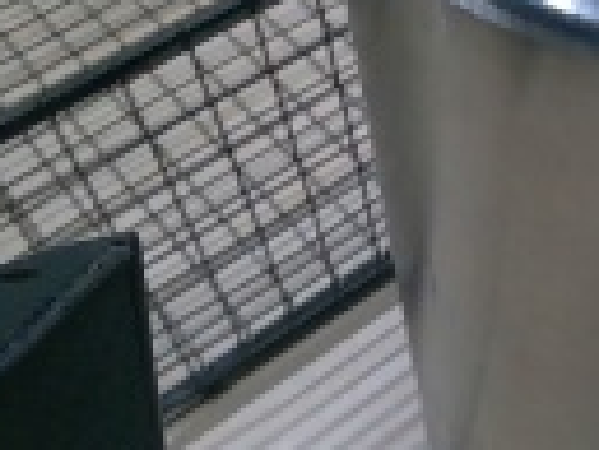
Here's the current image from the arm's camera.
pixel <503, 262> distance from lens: 5 inches
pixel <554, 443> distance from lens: 6 inches
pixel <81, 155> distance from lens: 12 inches
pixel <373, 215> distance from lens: 11 inches
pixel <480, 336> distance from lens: 5 inches
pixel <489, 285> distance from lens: 5 inches
